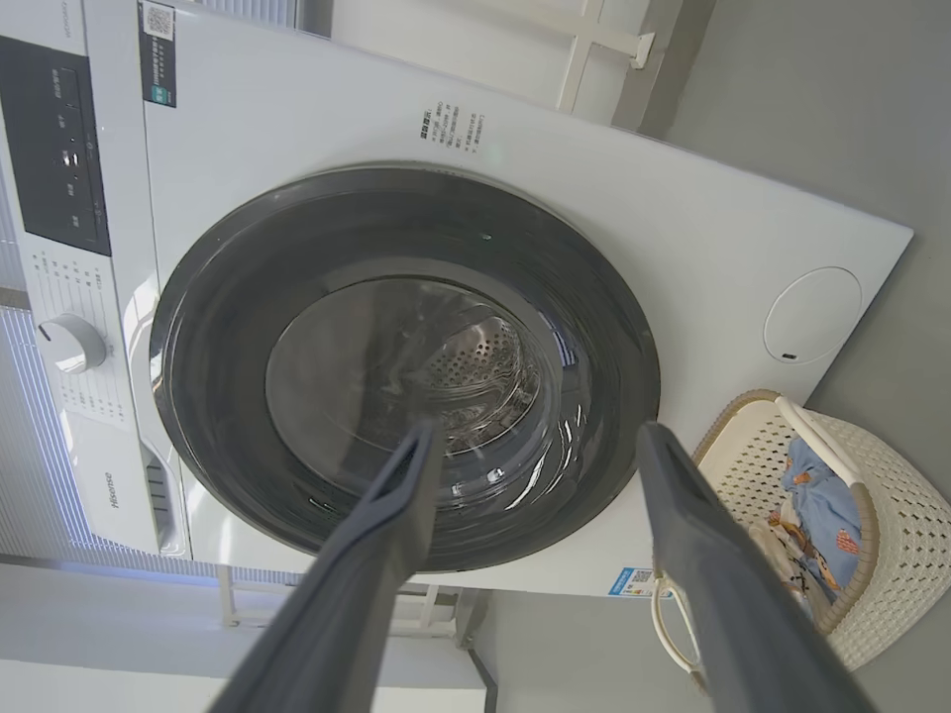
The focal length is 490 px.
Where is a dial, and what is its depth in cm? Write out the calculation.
Pixel: (71, 343)
Opposite edges: (61, 315), (82, 371)
Apparent span = √((82 − 61)² + (371 − 315)²) = 60 px
True span ≈ 5.2 cm
Depth = focal length × true span / apparent span = 490 × 5.2 / 60 = 42.5 cm
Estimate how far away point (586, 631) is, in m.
0.98
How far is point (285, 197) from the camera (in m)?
0.35
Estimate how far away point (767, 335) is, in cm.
49.4
